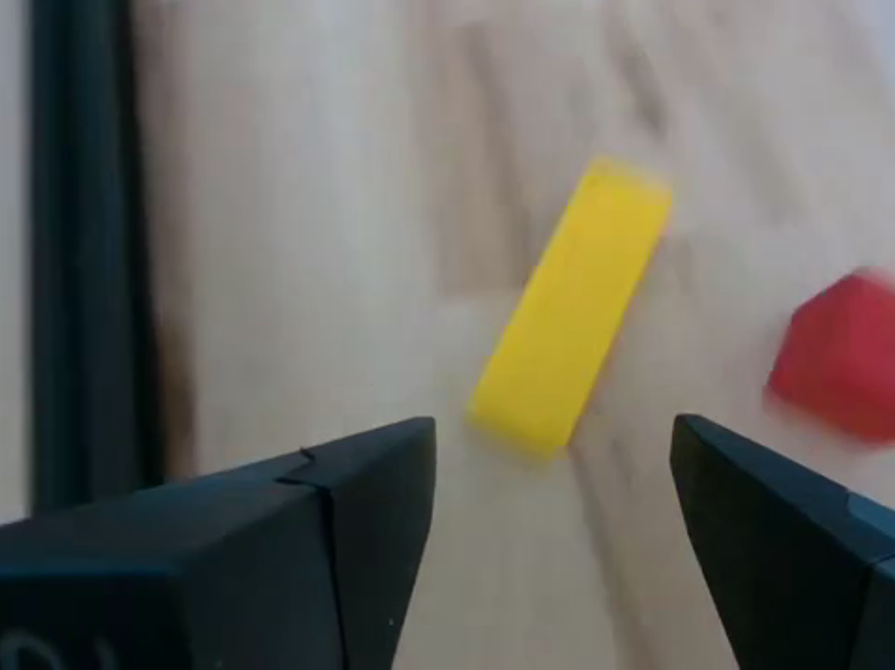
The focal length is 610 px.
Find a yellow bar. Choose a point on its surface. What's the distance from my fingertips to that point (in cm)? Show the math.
Where the fingertips would meet: pixel (554, 445), depth ≈ 11.0 cm
Yellow bar: pixel (572, 304), depth ≈ 14.3 cm
Ahead = object depth - fingertip depth = 14.3 - 11.0 = 3.3 cm
Right of the fingertips ≈ 0.7 cm
Down from the fingertips ≈ -2.7 cm
Total distance = √(ahead² + right² + down²) = √(3.3² + 0.7² + (-2.7)²) = 4.3 cm
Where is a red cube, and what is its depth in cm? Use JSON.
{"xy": [873, 356], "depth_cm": 13.3}
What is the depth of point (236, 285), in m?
0.157
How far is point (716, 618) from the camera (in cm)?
14.0
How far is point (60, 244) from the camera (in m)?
0.143
